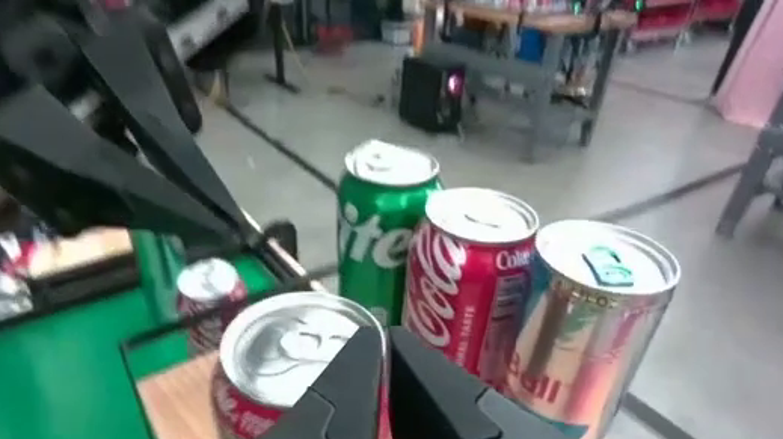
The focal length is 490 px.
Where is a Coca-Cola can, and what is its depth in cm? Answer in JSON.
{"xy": [469, 257], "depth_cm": 21.9}
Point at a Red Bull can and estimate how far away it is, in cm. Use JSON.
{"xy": [604, 270], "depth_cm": 17.7}
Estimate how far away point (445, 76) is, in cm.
318.7
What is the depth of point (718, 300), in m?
1.94
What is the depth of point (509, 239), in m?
0.22
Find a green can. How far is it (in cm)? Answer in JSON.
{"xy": [388, 181], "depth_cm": 26.7}
